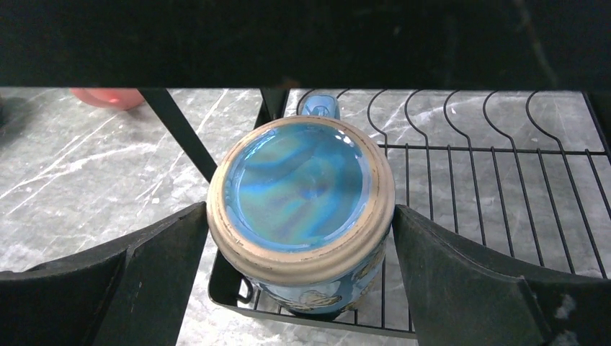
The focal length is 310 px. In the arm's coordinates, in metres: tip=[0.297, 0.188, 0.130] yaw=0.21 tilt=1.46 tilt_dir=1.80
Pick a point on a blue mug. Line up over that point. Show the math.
Blue mug: pixel (299, 187)
Spot straight below the gripper: (299, 210)
Gap right in the image ≈ 0.004 m
Gap up in the image ≈ 0.000 m
Image right, in the arm's axes = (cos(yaw), sin(yaw)) = (cos(0.21), sin(0.21)) = (0.978, 0.208)
Image up, in the arm's axes = (-sin(yaw), cos(yaw)) = (-0.208, 0.978)
Move = gap right × image right + gap up × image up = 0.004 × (0.978, 0.208) + 0.000 × (-0.208, 0.978) = (0.004, 0.001) m
New position = tip + move = (0.297, 0.188) + (0.004, 0.001) = (0.301, 0.189) m
Distance to move = √(0.004² + 0.001²) = 0.004 m
Lined up before moving (within 0.02 m)? 0.004 < 0.02, so yes
